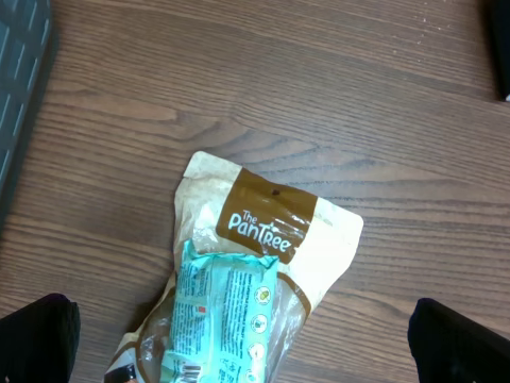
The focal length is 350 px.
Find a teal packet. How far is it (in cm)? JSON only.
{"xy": [217, 350], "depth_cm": 24.5}
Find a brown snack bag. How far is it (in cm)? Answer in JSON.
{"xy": [244, 214], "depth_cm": 27.1}
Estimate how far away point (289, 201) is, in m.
0.279
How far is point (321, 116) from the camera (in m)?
0.318
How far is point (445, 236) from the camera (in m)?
0.318
